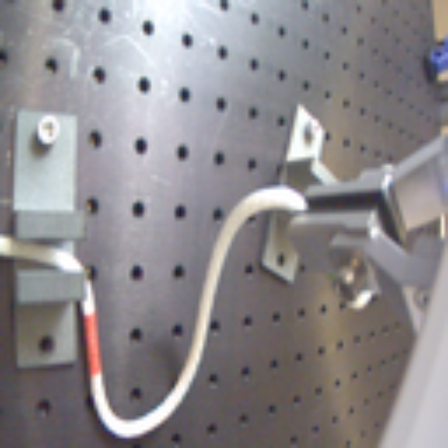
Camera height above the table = 6.9 inches
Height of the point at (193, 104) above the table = 0.0 inches
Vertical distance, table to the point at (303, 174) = 0.7 inches
